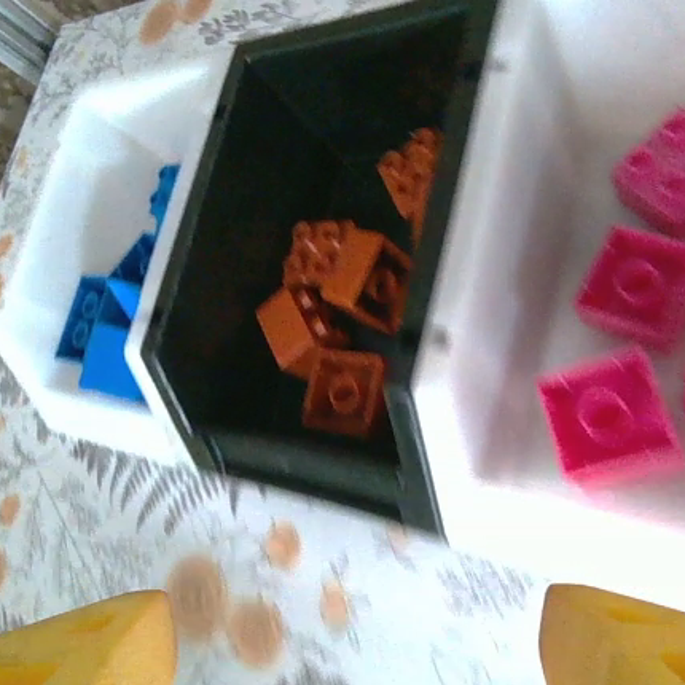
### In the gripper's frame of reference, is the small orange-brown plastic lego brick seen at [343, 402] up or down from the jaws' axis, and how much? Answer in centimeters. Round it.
It's 4cm down.

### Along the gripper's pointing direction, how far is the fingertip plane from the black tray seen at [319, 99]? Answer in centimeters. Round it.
23cm.

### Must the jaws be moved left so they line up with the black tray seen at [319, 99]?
Yes.

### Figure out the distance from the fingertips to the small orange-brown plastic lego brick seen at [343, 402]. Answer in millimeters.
It's 164mm.

